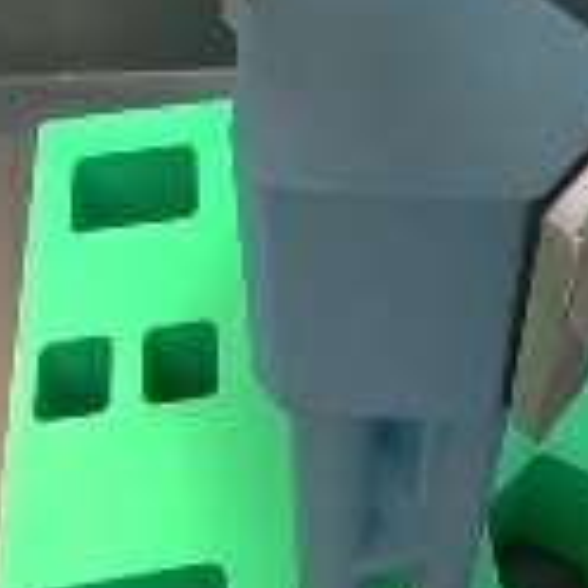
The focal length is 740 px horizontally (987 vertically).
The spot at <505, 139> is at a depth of 0.114 metres.
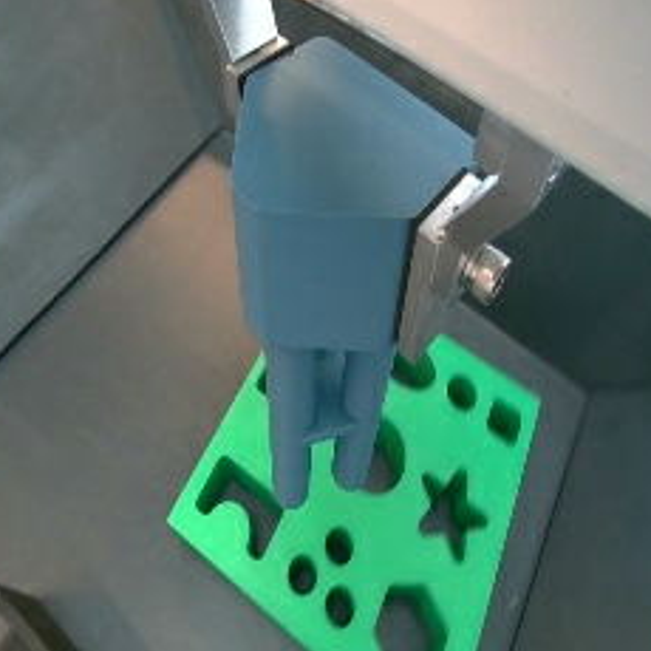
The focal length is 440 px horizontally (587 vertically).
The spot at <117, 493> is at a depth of 0.385 metres.
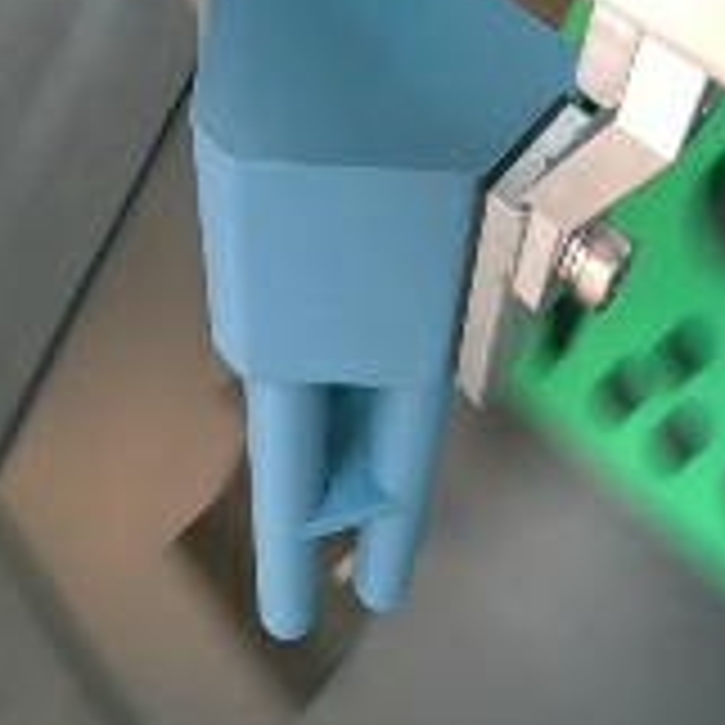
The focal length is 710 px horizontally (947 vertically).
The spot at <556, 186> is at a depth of 0.111 metres.
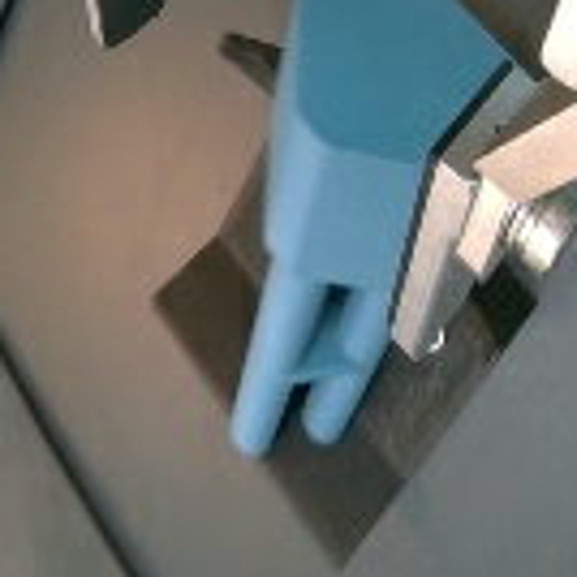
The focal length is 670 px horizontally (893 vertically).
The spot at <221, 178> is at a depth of 0.322 metres.
